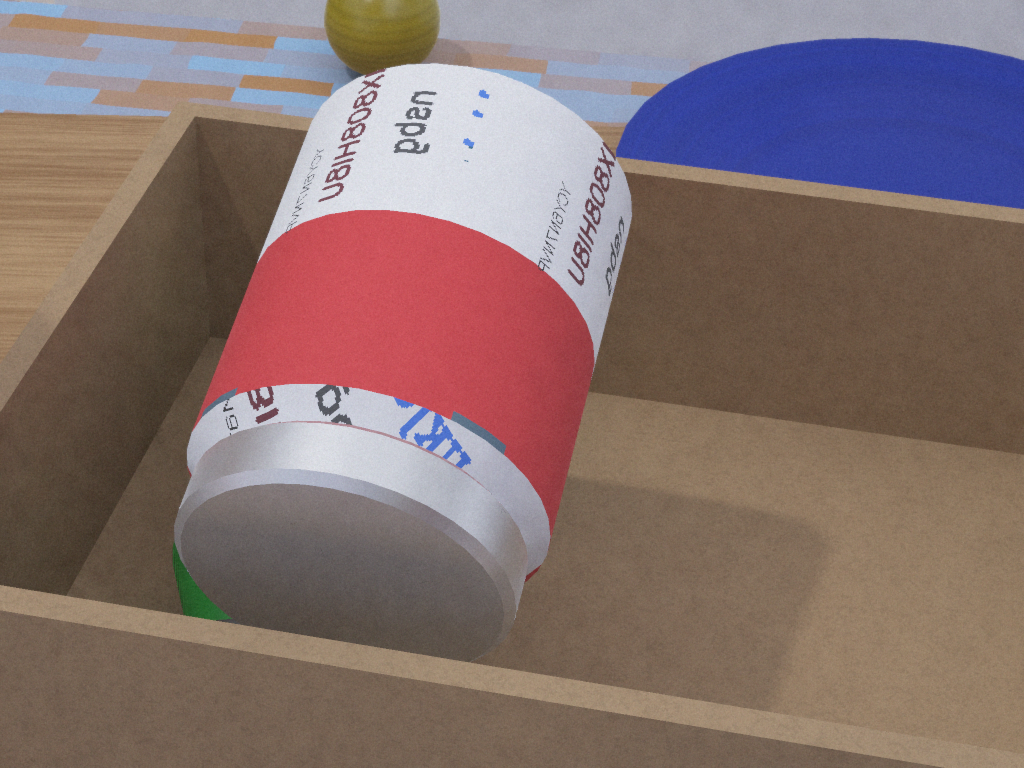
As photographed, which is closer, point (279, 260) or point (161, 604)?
point (279, 260)

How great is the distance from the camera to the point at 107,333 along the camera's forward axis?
0.543m

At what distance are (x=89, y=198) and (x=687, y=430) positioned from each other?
21.5cm

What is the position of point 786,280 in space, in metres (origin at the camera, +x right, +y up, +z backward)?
(0.072, 0.027, -0.579)

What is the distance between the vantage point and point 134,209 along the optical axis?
0.550m

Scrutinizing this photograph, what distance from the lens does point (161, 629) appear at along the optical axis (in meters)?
0.428

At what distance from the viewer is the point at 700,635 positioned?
0.535 m

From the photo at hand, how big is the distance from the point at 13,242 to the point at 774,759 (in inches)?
13.71

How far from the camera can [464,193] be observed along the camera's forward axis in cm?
45.0

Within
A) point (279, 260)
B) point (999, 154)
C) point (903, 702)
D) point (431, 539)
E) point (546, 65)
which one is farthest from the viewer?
point (546, 65)

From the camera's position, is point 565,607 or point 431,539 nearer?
point 431,539

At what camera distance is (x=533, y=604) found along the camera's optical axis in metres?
0.543

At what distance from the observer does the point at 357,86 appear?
479 millimetres

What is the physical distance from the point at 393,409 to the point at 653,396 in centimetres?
20.1

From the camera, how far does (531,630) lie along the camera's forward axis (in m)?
0.535

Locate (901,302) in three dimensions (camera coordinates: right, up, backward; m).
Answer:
(0.102, 0.021, -0.575)

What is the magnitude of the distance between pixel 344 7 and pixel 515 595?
354 mm
